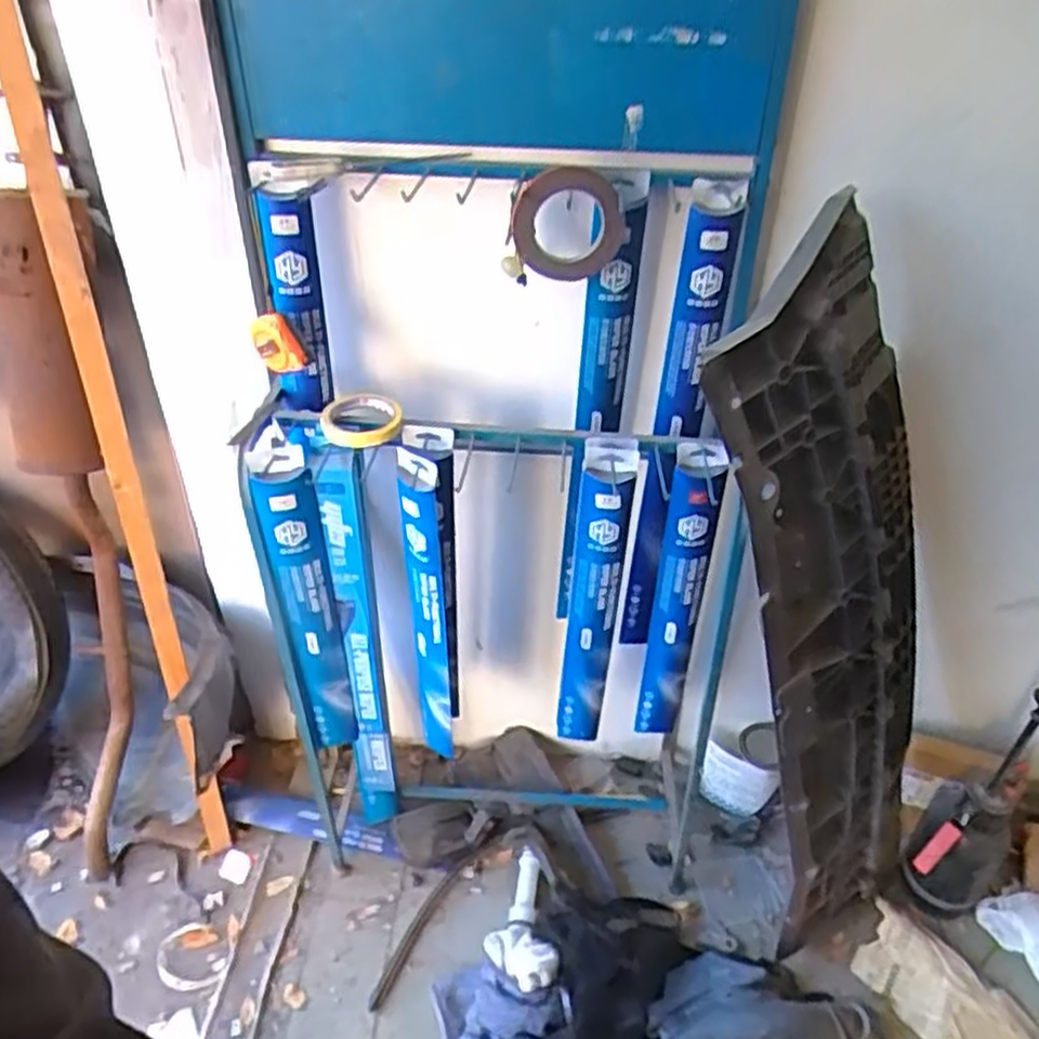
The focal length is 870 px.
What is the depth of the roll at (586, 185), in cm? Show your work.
Endpoints: (509, 224), (624, 224)
Physical span: about 13.1 cm
Apparent span = 624 - 509 = 115 px
Distance = focal length * physical span / apparent span = 870 * 13.1 / 115 = 99.1 cm
